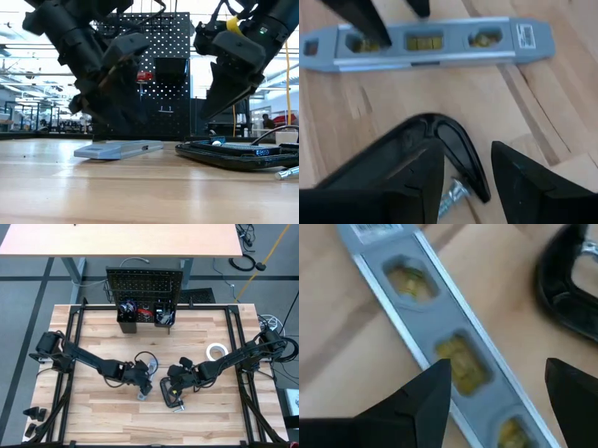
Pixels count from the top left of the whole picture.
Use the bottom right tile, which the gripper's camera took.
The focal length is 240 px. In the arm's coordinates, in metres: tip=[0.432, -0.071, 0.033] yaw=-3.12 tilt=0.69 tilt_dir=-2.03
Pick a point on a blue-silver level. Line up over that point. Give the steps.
Blue-silver level: pixel (425, 320)
Going straight down, the gripper lands at: (481, 374)
Error right in the image ≈ -0.031 m
Error up in the image ≈ 0.027 m
Image right, in the arm's axes = (cos(yaw), sin(yaw)) = (cos(-3.12), sin(-3.12)) = (-1.000, -0.022)
Image up, in the arm's axes = (-sin(yaw), cos(yaw)) = (0.022, -1.000)
Move = error right · image right + error up · image up = -0.031 · (-1.000, -0.022) + 0.027 · (0.022, -1.000) = (0.032, -0.026) m
Target = tip + move = (0.432, -0.071) + (0.032, -0.026) = (0.464, -0.097) m
Distance to move = √(0.032² + (-0.026)²) = 0.041 m
Already lined up (within 0.02 m)? 0.041 ≥ 0.02, so no
